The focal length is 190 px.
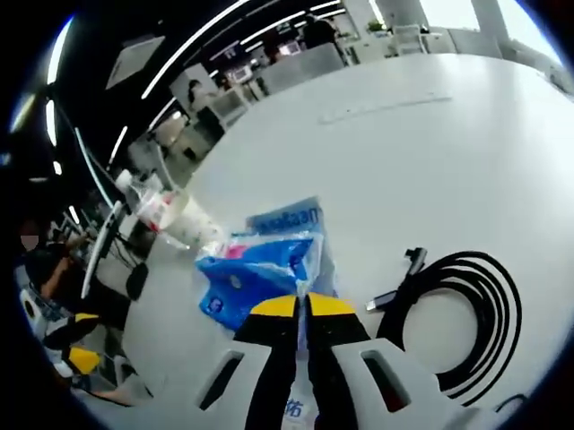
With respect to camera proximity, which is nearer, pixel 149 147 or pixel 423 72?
pixel 423 72

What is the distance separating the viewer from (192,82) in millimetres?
2462

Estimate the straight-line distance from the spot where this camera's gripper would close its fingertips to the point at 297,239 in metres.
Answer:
0.041

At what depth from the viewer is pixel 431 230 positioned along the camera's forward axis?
138 mm

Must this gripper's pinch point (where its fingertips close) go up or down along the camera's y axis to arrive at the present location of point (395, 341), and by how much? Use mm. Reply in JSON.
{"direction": "down", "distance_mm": 32}

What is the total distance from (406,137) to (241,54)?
3.458 meters

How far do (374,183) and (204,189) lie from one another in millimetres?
390

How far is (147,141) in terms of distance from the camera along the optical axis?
3.442m

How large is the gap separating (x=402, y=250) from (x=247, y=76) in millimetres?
3540

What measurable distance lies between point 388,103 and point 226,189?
1.229ft

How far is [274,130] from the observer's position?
1.517 ft

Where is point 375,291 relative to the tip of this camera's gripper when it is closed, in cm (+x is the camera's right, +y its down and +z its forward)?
(5.2, 1.1, 0.5)

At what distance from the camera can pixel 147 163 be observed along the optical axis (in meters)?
3.498

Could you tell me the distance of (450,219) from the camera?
0.133 metres

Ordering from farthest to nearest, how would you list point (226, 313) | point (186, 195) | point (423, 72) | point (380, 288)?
1. point (423, 72)
2. point (186, 195)
3. point (226, 313)
4. point (380, 288)

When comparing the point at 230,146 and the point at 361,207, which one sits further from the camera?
the point at 230,146

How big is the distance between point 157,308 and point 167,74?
489.9 cm

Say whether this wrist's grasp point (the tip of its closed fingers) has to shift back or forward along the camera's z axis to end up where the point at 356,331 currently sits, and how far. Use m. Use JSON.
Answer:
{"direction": "back", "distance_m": 0.062}

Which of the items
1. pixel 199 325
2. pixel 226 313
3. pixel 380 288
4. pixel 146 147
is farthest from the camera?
pixel 146 147

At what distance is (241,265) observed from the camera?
0.143 meters

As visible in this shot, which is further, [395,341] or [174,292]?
[174,292]

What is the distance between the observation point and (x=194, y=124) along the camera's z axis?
3.130 meters

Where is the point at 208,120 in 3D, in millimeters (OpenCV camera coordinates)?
(-1555, -1566, 2860)

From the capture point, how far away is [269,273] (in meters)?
0.129

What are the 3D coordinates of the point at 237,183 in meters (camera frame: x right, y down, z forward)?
(-0.115, -0.050, 0.358)

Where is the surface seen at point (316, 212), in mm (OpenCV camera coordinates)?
(19, 4, 182)

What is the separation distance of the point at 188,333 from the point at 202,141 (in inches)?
168.13
